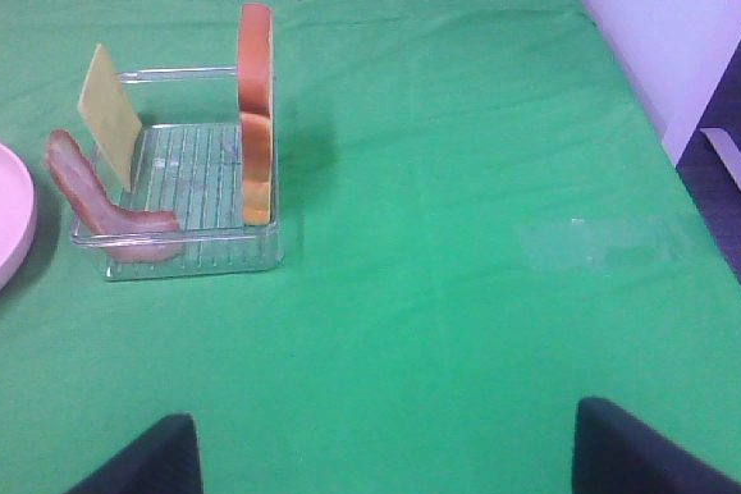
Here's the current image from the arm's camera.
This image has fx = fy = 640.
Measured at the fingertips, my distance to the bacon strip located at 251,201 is 366 mm.
